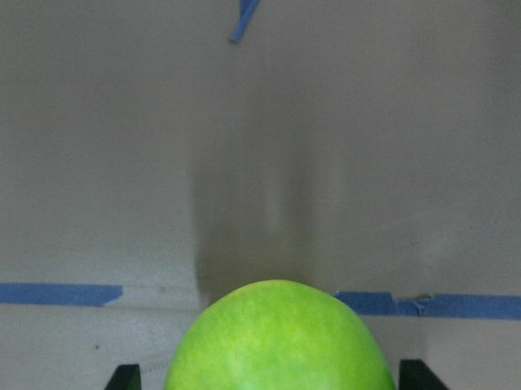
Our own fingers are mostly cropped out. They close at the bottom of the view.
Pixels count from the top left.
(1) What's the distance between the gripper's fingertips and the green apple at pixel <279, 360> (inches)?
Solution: 1.3 in
